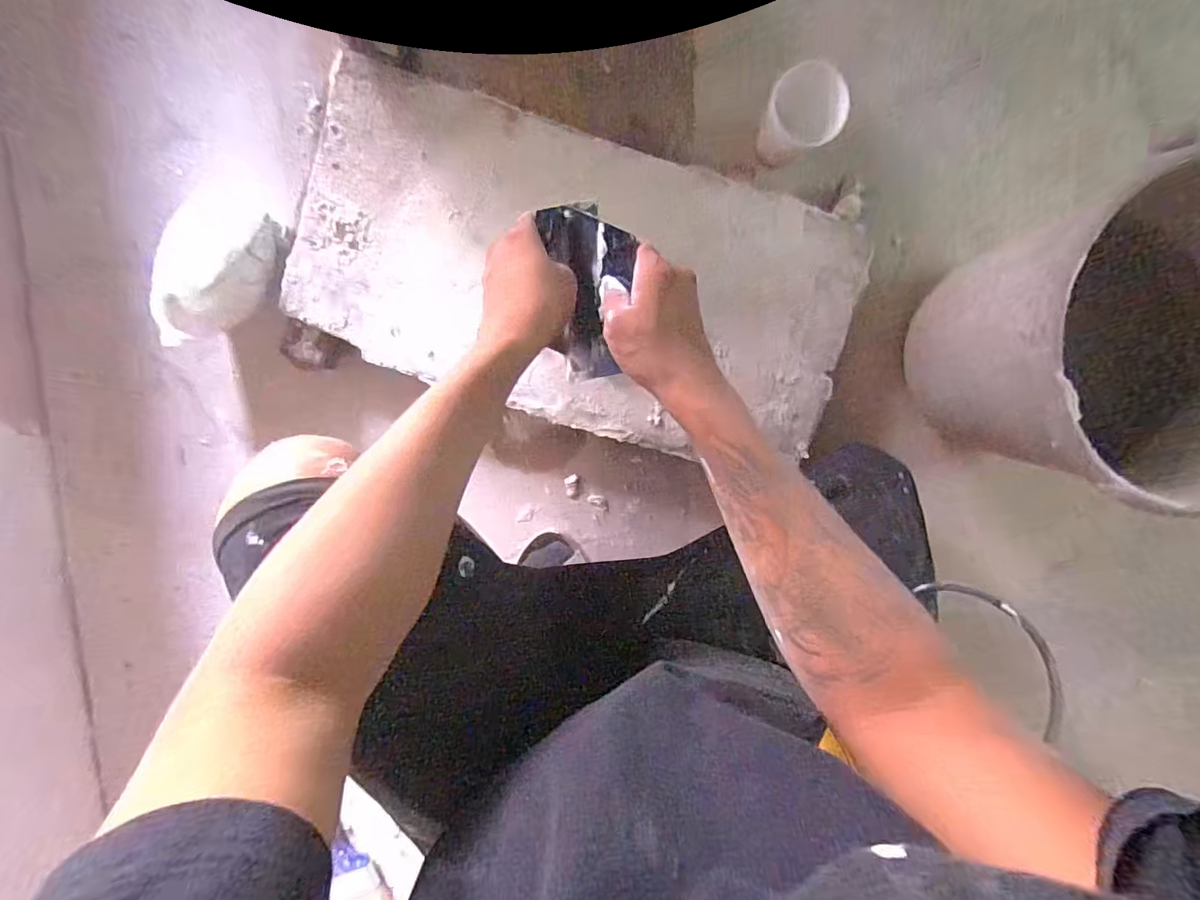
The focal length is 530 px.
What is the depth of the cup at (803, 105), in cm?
57.3
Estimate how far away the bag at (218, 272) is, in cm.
56.2
